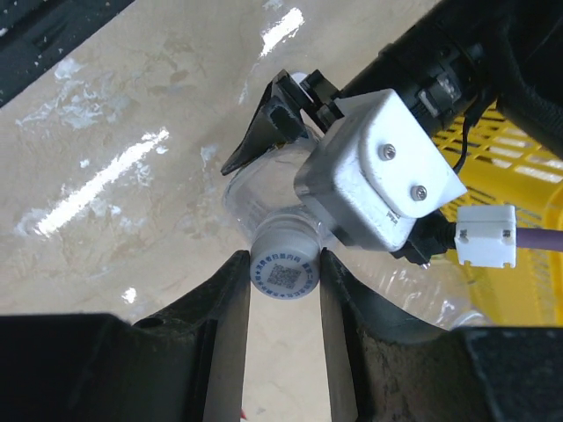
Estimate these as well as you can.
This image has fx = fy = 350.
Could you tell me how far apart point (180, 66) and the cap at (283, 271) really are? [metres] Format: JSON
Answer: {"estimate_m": 0.268}
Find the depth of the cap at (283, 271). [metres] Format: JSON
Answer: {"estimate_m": 0.137}
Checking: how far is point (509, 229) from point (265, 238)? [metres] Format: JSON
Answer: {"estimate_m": 0.086}
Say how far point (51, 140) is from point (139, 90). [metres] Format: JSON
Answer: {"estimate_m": 0.089}
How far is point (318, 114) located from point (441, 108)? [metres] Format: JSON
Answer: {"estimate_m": 0.063}
